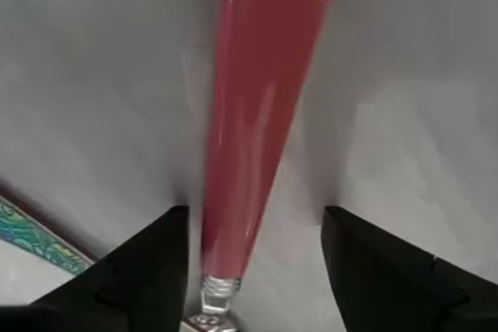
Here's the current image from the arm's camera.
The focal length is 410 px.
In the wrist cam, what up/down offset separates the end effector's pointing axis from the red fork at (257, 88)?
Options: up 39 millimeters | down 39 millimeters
up 39 millimeters
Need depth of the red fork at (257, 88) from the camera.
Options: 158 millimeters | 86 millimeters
86 millimeters
